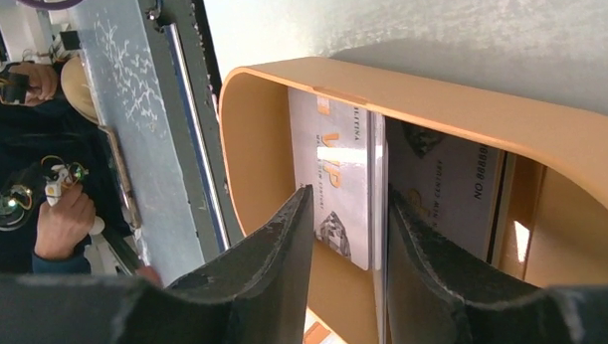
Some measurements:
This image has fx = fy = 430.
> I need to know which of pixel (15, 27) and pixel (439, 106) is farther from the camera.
pixel (15, 27)
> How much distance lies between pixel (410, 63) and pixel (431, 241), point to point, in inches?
3.3 in
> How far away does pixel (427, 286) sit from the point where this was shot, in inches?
2.7 in
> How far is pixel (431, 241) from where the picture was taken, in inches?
3.7 in
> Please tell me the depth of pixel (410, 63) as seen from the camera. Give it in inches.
6.2 in
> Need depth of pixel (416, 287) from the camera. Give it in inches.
3.0 in
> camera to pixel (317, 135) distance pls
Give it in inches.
7.7 in
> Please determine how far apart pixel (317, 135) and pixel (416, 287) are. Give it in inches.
5.0 in
